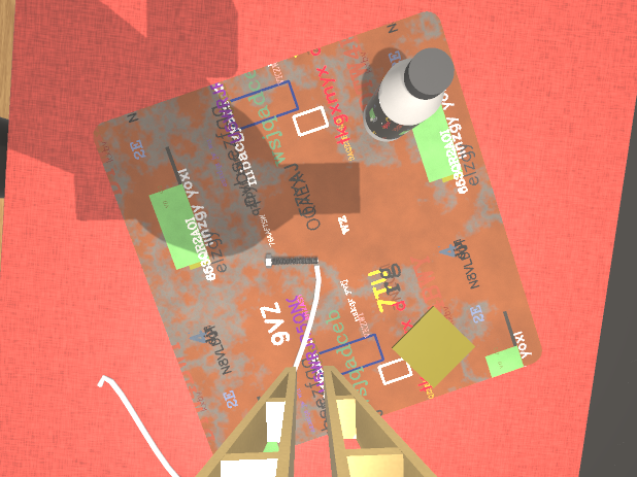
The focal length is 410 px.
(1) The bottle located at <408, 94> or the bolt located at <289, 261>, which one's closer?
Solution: The bottle.
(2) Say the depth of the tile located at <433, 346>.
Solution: 0.430 m.
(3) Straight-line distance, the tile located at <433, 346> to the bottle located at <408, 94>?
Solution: 0.264 m.
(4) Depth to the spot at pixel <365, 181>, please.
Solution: 0.416 m.
